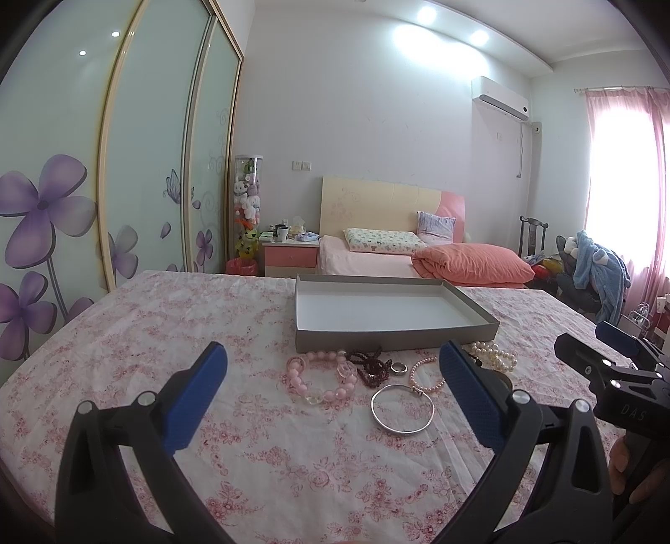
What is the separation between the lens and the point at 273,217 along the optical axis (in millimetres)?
2336

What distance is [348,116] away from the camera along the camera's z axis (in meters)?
2.093

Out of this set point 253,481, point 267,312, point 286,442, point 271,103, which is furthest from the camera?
point 271,103

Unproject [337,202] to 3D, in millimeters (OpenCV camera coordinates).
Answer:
(31, -642, 2288)

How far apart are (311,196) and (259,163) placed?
57.5cm

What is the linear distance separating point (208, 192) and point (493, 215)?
2.943m

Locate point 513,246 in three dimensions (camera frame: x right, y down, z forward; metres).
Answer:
(2.303, -0.341, 2.716)

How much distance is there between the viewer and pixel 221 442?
17.6cm

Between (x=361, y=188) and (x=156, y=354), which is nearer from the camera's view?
(x=156, y=354)

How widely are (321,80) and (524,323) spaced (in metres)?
2.510

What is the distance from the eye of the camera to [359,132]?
7.062 ft

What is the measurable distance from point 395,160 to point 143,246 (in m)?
2.199

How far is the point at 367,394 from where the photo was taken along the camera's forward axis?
0.856ft

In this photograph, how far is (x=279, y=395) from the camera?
0.247 meters

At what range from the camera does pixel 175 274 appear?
1.746 ft

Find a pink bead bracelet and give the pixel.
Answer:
[321, 376]

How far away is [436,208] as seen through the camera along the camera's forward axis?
238.9 centimetres

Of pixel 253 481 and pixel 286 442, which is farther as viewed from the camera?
pixel 286 442
